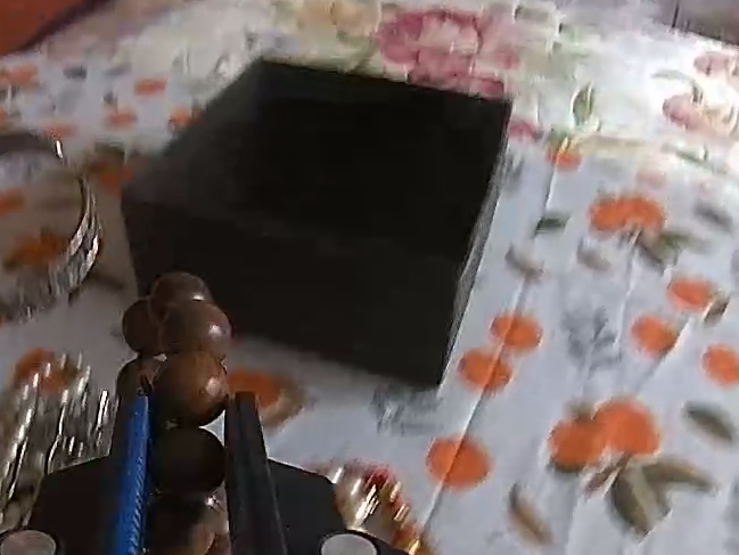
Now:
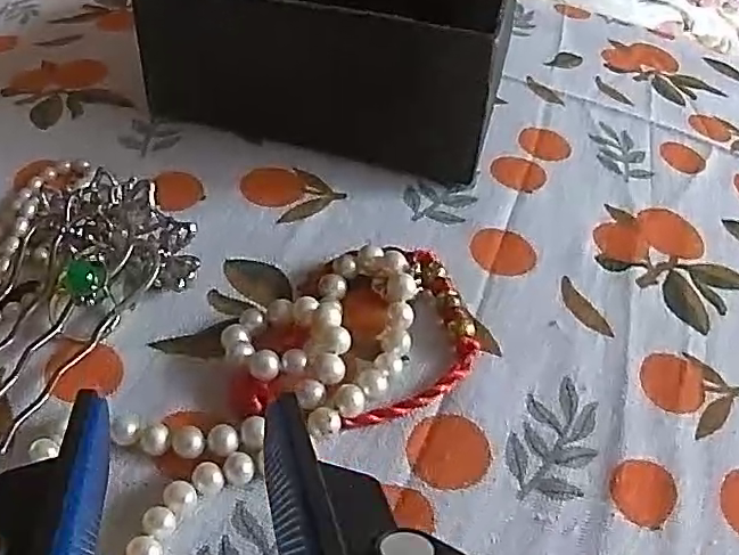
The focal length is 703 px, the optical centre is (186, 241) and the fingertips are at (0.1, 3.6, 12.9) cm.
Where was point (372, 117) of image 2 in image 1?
[344, 329]
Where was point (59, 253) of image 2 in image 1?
[53, 462]
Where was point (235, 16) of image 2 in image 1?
[216, 234]
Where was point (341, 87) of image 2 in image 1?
[314, 302]
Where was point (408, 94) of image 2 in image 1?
[377, 312]
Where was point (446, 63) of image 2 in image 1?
[413, 291]
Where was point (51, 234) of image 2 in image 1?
[46, 443]
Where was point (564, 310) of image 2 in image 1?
[509, 521]
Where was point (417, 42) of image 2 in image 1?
[385, 273]
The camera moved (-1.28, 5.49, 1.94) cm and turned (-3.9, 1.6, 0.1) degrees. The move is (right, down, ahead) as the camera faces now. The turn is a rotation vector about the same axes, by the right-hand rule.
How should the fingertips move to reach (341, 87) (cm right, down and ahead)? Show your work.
Match in image 1: (314, 302)
Lens distortion: small
Without the rotation = (314, 302) rotated by (3.9, -1.6, -0.1) degrees = (293, 254)
Disparity in y = 254 - 87 = 167 px
Pixels from centre = 254 - 241 = 13 px
Depth = (focal length * move down - pixels from centre * move ahead) / disparity = (703 * 5.49 - 13 * 1.94) / 167 = (3859.47 - 25.22) / 167 = 3834.25 / 167 = 23.0 cm
Right of the camera ~ 5.2 cm
Down from the camera ~ -5.2 cm
From the fingertips = (right, down, depth) - fingertips = (5.2, -5.2, 23.0) - (0.1, 3.6, 12.9) = (5.1, -8.8, 10.1) cm
If I closed now, would that point be between the fingertips? no
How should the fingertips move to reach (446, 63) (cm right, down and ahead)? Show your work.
Match in image 1: (413, 291)
Lens distortion: too large to triangulate
Depth ~ 19.5 cm
Right of the camera ~ 7.8 cm
Down from the camera ~ -5.3 cm
From the fingertips = (right, down, depth) - fingertips = (7.8, -5.3, 19.5) - (0.1, 3.6, 12.9) = (7.7, -8.9, 6.6) cm
If I closed now, would that point be between the fingertips? no
